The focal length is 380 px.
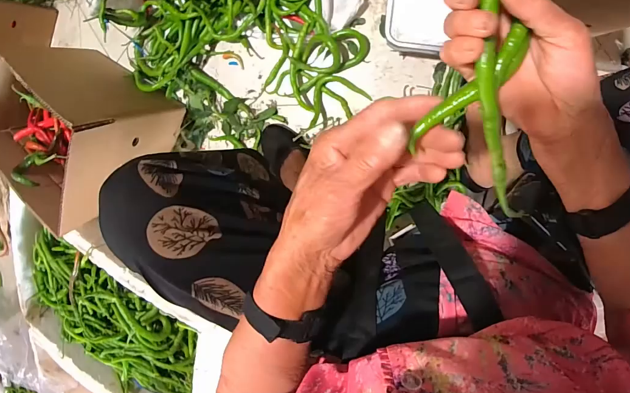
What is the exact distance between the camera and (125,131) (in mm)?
572

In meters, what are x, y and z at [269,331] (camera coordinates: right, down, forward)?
(-0.041, 0.110, 0.294)

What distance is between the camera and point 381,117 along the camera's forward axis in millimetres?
239

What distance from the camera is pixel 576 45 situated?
0.161 metres

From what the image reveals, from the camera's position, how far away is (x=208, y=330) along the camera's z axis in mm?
585

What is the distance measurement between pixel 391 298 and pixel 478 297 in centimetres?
8.8

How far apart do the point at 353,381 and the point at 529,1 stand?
29.1 cm

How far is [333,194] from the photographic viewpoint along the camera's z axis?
23.6 centimetres

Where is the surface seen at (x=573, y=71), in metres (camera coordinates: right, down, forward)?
(0.148, -0.073, 0.171)

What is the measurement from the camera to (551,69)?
0.179m

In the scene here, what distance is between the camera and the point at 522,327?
9.77 inches

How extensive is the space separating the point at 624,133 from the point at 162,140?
750mm

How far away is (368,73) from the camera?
0.655m

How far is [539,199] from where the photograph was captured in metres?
0.251

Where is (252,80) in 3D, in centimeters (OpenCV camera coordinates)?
(-12.8, -22.1, 69.9)

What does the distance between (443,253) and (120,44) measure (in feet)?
2.651

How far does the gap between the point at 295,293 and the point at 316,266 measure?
3.0 cm
